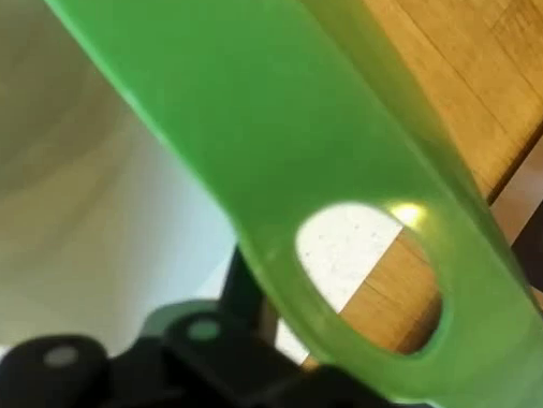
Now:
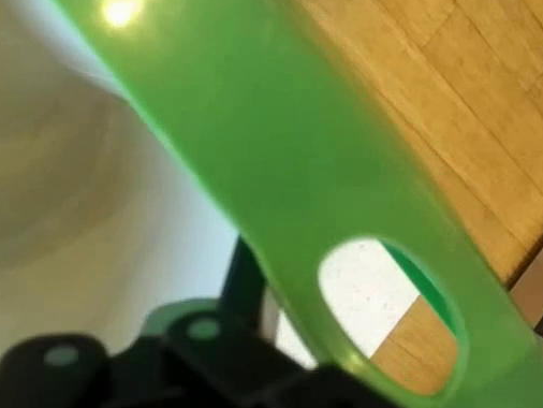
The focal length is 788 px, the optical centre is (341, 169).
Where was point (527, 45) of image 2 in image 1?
out of view
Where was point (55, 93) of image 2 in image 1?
[36, 15]
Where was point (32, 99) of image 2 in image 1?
[13, 21]
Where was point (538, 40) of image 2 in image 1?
out of view
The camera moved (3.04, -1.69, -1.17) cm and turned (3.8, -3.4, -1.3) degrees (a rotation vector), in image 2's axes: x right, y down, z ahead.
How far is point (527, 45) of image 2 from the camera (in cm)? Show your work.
Same point in image 1: out of view, so can't triangulate
Depth ≈ 192.7 cm
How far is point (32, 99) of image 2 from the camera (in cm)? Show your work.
Same point in image 1: (13, 21)
Lens distortion: small
With the camera's turn undone = (13, 21) rotated by (-3.8, 3.4, 1.3) degrees = (72, 71)
Parallax in x = 72 − 32 = 40 px
Pixels from centre = 72 − 341 = -269 px
Depth = (focal length × move right − pixels from centre × move ahead) ÷ parallax = (788 × 3.04 − (-269) × (-1.17)) ÷ 40 = (2395.52 − 314.73) ÷ 40 = 2080.79 ÷ 40 = 52.0 cm
